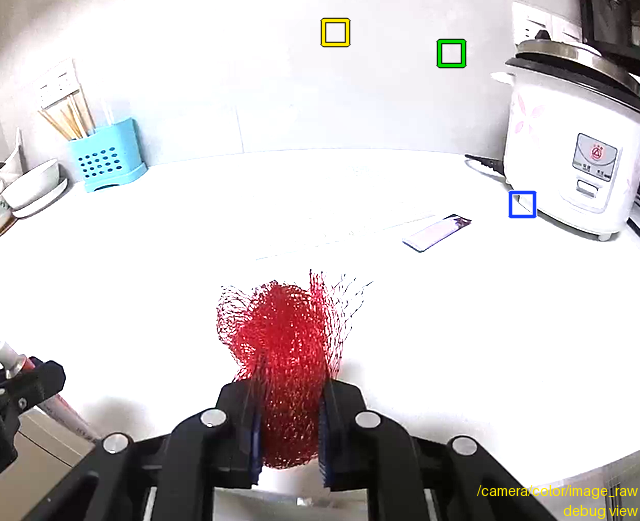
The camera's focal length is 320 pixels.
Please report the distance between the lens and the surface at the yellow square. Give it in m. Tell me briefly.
Around 0.431 m.

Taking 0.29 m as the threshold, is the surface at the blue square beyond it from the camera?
yes

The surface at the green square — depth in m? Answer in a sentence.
It's about 0.424 m away.

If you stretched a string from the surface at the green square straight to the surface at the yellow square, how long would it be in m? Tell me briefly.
Looks like 0.198 m.

